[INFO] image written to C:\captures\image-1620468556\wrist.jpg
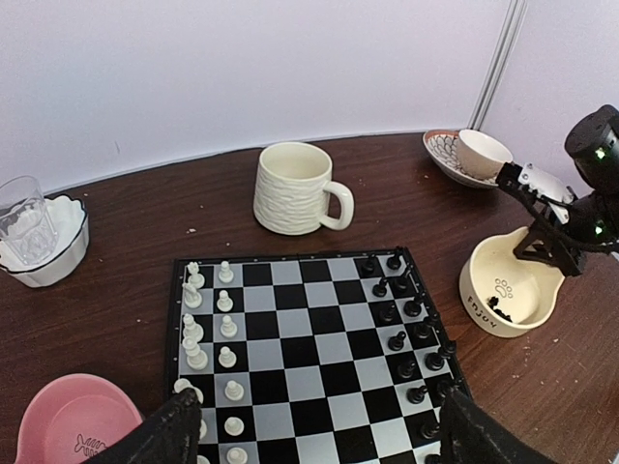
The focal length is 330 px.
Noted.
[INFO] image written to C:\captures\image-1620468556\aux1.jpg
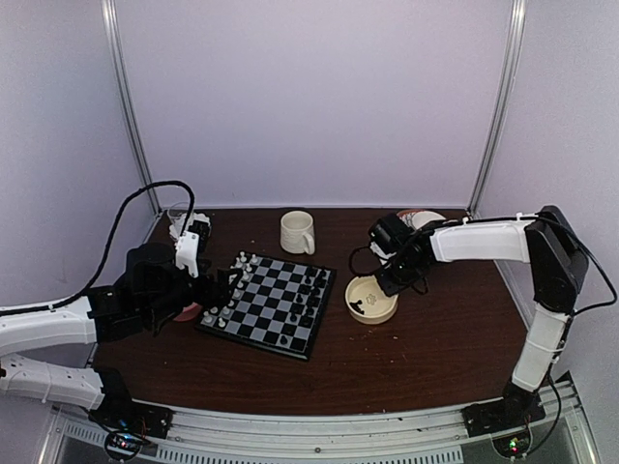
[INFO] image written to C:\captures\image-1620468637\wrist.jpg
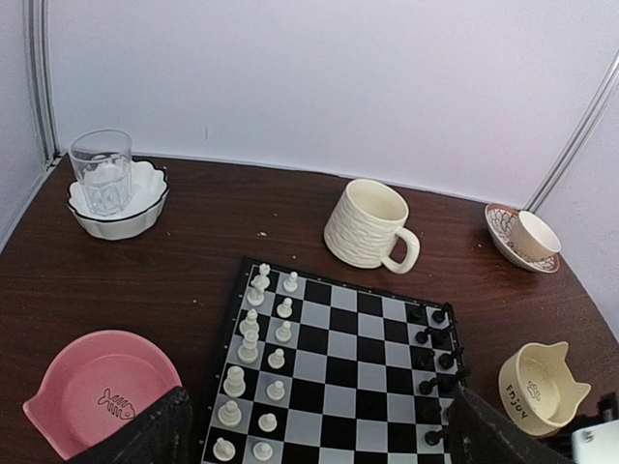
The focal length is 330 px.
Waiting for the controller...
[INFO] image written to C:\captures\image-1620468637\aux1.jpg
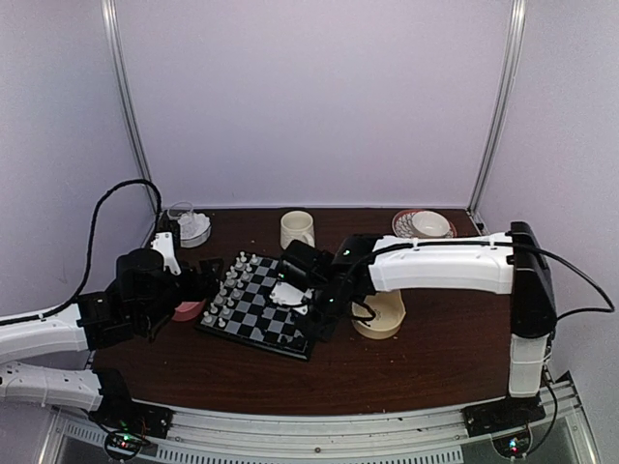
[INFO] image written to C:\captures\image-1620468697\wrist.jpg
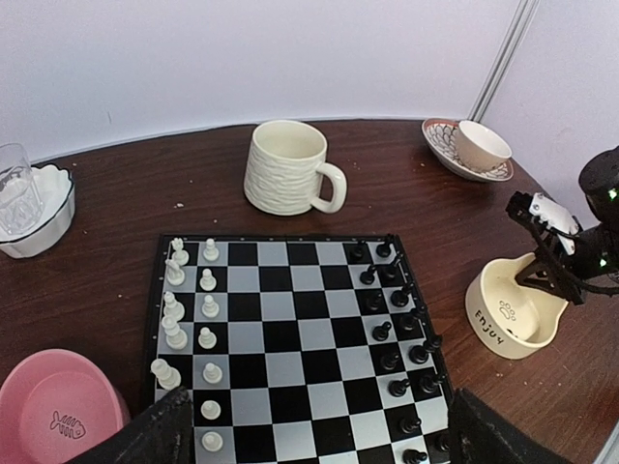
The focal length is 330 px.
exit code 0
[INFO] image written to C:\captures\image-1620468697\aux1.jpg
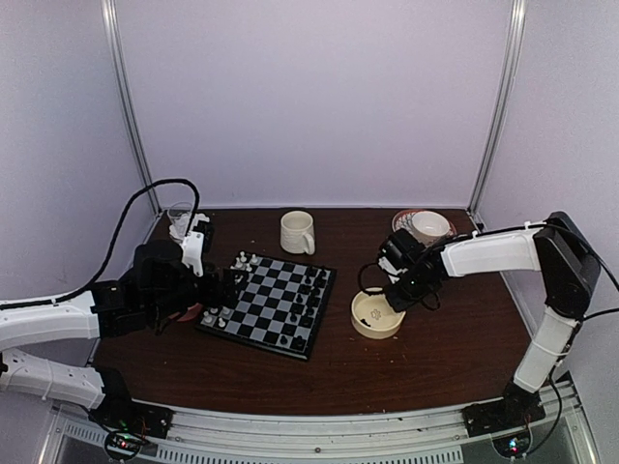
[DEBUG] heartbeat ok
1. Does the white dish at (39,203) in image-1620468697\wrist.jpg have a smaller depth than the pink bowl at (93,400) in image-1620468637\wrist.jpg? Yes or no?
no
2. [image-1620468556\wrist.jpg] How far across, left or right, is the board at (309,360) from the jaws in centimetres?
left: 1.0
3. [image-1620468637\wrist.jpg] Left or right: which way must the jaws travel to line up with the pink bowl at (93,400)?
left
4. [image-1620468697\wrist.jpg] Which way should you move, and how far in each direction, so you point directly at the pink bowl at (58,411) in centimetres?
left: 22.5, down: 12.6
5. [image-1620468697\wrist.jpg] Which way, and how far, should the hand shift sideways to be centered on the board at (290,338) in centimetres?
left: 2.8
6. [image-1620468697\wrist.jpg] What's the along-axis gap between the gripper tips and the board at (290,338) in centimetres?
15.9
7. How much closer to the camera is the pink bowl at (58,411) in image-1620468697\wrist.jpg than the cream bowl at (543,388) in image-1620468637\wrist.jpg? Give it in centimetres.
15.8
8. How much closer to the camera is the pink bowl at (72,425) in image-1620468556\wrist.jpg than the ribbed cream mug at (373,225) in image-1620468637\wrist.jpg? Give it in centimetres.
19.2
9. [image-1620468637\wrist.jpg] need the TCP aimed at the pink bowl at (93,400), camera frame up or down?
down
